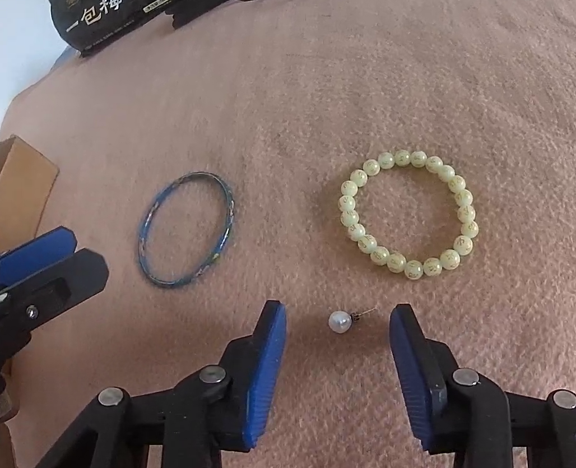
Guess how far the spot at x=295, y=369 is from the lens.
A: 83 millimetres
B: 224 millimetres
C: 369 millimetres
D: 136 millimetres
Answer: D
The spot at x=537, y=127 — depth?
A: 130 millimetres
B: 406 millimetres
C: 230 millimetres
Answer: A
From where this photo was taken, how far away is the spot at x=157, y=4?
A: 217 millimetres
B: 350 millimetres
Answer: B
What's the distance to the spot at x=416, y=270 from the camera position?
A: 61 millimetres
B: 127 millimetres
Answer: B
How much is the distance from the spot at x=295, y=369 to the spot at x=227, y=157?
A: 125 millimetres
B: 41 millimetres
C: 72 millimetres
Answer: A
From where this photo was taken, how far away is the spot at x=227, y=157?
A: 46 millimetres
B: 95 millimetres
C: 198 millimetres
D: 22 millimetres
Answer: C
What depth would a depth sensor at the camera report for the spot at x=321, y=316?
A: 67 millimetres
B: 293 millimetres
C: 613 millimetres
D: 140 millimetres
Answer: D
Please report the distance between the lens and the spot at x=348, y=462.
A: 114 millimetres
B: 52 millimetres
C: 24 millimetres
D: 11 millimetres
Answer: A
